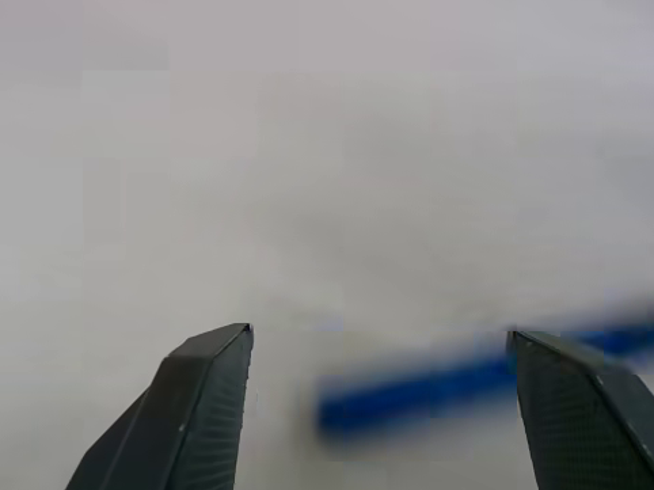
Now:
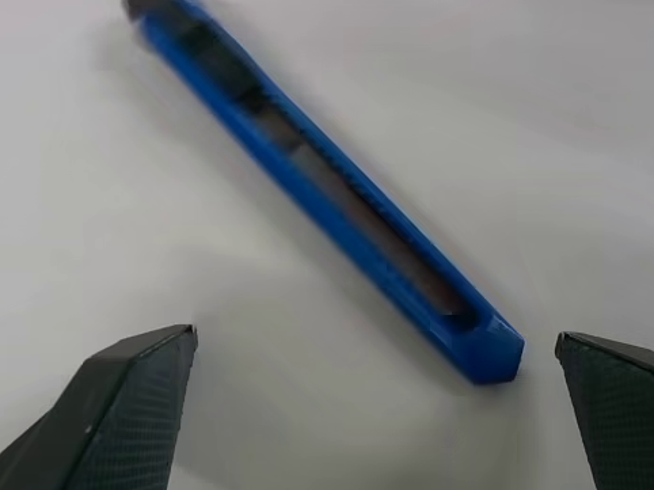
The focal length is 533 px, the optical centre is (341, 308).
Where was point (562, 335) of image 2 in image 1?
on the gripper
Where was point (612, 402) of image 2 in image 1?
on the gripper
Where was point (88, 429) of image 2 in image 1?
on the gripper
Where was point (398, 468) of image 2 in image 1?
out of view
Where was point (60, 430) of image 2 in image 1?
on the gripper
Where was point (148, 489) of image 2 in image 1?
on the gripper
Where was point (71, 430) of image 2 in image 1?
on the gripper
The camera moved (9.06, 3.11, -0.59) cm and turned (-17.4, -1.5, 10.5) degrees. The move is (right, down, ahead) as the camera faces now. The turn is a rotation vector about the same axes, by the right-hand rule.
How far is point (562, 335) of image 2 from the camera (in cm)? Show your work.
In image 1: it moves with the camera, so can't triangulate
Depth by eye ≈ 10.1 cm
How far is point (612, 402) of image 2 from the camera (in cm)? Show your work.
In image 1: it moves with the camera, so can't triangulate
Depth by eye ≈ 8.3 cm
